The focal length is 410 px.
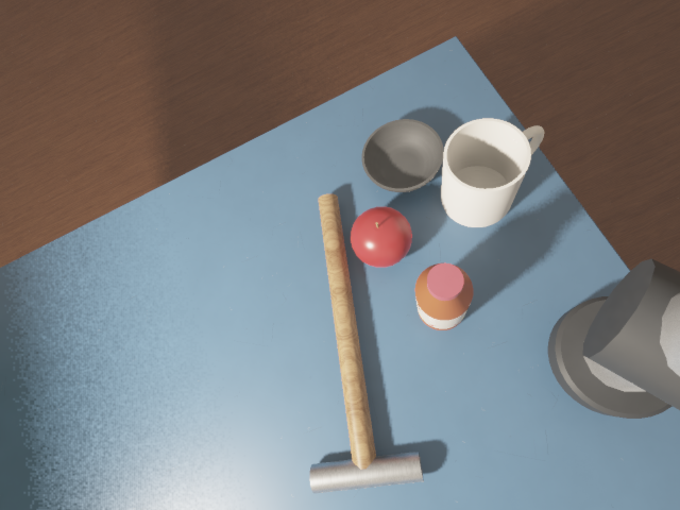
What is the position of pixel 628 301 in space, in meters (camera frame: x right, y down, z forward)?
(0.201, 0.032, 0.289)

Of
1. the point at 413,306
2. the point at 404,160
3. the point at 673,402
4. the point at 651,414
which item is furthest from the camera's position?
the point at 404,160

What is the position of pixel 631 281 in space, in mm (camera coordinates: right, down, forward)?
(217, 19, 308)

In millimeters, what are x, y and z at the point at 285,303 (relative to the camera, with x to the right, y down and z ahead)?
(-66, 58, 501)

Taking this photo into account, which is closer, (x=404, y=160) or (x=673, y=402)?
(x=673, y=402)

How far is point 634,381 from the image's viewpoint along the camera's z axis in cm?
28.6

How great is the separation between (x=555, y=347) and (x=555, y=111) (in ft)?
4.073

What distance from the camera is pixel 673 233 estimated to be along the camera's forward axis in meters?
1.191

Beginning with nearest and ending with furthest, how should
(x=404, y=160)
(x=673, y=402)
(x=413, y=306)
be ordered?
(x=673, y=402) < (x=413, y=306) < (x=404, y=160)

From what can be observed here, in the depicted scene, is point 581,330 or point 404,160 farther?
point 404,160

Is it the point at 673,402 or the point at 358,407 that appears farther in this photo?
the point at 358,407

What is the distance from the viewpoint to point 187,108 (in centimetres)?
170.9

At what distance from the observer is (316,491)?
41.1cm

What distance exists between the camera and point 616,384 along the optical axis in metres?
0.354

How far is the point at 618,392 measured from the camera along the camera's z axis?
0.373 meters

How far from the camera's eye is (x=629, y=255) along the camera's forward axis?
3.927 ft

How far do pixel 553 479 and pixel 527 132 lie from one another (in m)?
0.337

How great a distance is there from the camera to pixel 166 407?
491 mm

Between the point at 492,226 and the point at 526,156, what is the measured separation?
0.099m

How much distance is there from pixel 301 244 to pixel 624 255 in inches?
43.57

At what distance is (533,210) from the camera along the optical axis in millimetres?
473

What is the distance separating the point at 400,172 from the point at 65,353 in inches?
19.40

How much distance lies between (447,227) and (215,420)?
350mm
